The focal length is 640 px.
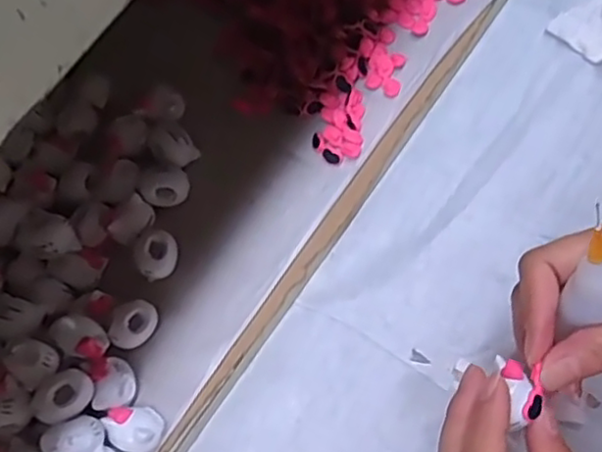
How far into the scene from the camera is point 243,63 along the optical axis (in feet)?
1.28

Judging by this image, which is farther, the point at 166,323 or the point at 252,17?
the point at 252,17

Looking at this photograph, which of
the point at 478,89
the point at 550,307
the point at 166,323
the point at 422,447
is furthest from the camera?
the point at 478,89

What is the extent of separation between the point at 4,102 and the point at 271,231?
0.696 ft

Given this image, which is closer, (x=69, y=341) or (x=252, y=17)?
(x=69, y=341)

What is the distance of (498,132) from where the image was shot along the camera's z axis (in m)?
0.37

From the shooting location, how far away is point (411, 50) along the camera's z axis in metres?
0.38

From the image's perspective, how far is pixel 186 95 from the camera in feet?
1.27

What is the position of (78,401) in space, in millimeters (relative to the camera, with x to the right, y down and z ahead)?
(-97, 80, 301)

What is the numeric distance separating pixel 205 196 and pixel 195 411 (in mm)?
118

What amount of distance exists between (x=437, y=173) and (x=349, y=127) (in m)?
0.06

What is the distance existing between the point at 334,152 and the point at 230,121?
0.212ft

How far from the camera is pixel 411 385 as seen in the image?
0.32 metres

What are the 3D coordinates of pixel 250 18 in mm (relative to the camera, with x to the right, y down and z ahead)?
(-26, -119, 394)

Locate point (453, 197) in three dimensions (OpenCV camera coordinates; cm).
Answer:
(8.6, -1.5, 35.1)

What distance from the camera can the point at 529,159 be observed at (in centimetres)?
35.4

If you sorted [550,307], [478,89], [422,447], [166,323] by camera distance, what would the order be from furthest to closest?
[478,89] > [166,323] > [422,447] > [550,307]

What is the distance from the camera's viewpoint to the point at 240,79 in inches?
15.35

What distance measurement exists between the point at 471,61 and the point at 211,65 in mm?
154

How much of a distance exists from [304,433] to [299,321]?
58 millimetres

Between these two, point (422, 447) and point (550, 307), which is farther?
point (422, 447)

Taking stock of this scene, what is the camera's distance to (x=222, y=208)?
0.36 m

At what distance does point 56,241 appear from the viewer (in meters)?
0.34
